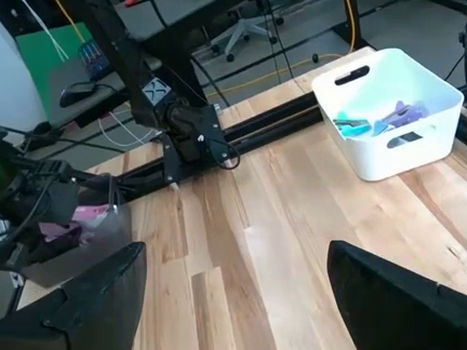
(1) Which side of the fingers is the white bin @ x=384, y=155 on, and how far over? Report lengths in centimetres. Positive means right.
Solution: 21.5
(2) How far ahead of your fingertips is the white bin @ x=384, y=155, counting only the way the gripper faces? Report lengths in centimetres.
Solution: 34.4
